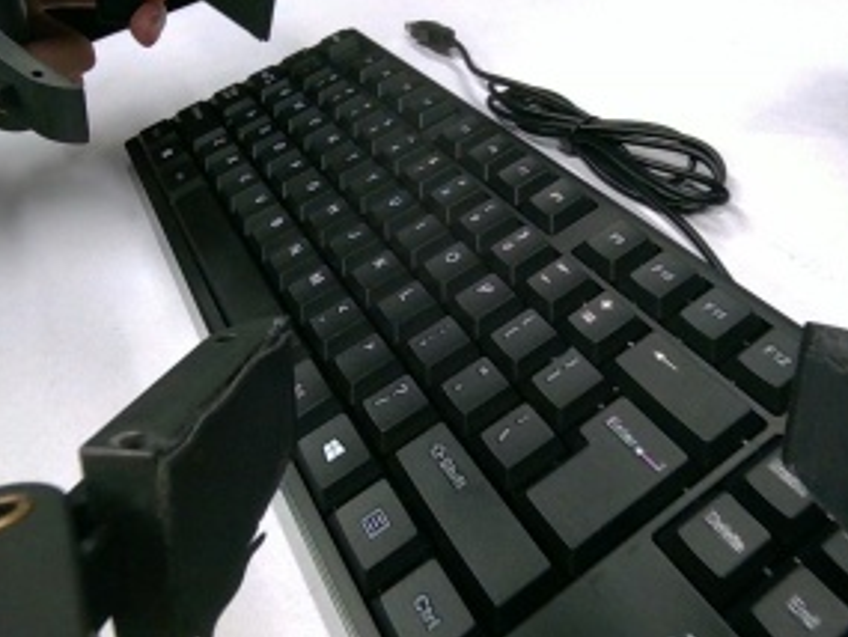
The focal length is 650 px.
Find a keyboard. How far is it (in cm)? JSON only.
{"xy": [557, 510], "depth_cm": 14.0}
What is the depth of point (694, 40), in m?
0.300
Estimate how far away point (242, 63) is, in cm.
37.3
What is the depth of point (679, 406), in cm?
15.0
